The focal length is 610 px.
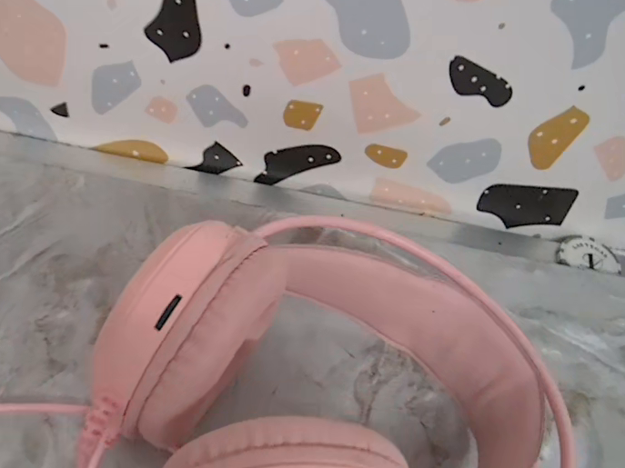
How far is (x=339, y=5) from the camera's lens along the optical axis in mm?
358

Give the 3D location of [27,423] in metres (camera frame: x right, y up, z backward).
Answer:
(-0.138, -0.086, -0.271)

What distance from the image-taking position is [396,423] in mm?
338

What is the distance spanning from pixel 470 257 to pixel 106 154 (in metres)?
0.241

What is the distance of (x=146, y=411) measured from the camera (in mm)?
232

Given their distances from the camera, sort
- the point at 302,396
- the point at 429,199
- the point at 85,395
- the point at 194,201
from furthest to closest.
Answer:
the point at 429,199
the point at 194,201
the point at 302,396
the point at 85,395

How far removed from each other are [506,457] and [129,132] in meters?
0.280

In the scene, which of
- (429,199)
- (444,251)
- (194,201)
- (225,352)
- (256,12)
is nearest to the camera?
(225,352)

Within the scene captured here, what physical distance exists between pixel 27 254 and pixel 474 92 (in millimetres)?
266

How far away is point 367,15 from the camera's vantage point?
36.4cm

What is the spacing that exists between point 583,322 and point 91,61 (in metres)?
0.325

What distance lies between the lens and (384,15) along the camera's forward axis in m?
0.364

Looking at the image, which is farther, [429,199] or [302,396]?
[429,199]

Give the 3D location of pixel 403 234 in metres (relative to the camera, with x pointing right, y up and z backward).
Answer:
(0.051, -0.003, -0.419)

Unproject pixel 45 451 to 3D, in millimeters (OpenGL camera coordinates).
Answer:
(-127, -97, -266)

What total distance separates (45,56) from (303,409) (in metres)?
0.246

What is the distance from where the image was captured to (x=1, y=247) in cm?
32.5

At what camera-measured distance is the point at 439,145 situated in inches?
16.81

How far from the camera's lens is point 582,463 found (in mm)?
359

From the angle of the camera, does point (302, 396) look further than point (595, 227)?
No

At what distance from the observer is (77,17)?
34.7 cm

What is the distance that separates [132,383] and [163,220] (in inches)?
6.31

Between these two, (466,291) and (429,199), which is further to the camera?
(429,199)
